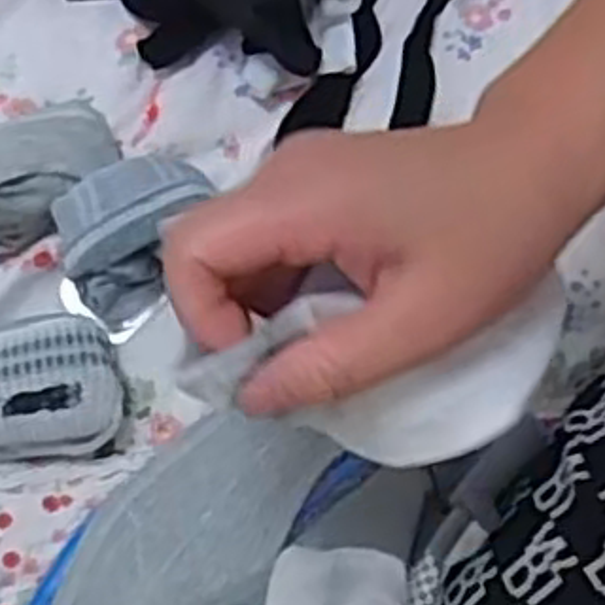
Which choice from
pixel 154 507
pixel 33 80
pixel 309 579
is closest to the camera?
pixel 309 579

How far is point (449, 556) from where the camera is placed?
510mm

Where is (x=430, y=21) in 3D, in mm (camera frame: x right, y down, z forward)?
(68, -150, 617)

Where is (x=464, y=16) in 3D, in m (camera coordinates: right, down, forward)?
(0.087, -0.155, 0.623)

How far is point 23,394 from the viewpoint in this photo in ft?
1.698

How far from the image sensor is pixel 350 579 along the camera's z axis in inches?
15.95

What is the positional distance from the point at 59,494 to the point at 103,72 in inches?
8.76

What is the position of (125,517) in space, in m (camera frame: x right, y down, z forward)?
(-0.080, 0.097, 0.524)

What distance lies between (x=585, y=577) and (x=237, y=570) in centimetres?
14.8

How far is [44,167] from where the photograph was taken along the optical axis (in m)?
0.542

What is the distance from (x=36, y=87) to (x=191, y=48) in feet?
0.282

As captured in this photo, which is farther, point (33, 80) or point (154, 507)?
point (33, 80)

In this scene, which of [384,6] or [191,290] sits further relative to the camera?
[384,6]

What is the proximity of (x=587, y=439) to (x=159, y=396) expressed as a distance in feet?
0.648

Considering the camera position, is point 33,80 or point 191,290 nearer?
point 191,290

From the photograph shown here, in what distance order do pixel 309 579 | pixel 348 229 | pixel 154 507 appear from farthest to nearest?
1. pixel 154 507
2. pixel 309 579
3. pixel 348 229

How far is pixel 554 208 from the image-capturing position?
1.062 feet

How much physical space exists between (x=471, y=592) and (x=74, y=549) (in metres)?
0.174

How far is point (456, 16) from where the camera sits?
623 mm

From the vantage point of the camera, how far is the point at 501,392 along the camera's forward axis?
0.348 meters

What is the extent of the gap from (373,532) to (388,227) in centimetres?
24.8

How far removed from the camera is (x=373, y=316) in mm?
319

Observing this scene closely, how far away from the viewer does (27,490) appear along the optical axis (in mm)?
546
